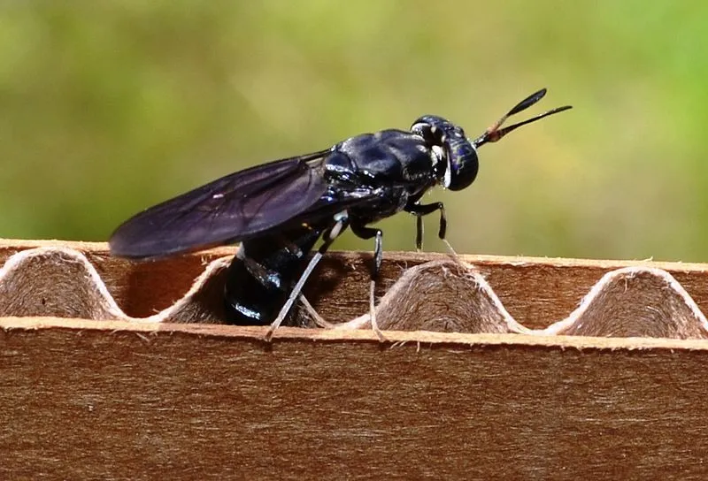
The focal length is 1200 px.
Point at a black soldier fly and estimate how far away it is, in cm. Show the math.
Pixel: (311, 209)
Endpoints: (117, 255), (566, 106)
Size in pixels = √((566 − 117)² + (255 − 106)²) = 473 px
Real size ≈ 2.0 cm
Distance = focal length × real size / size in pixels = 1200 × 2.0 / 473 = 5.1 cm
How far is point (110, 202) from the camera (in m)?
0.070
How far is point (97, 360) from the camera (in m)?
0.044
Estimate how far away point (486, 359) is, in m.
0.044
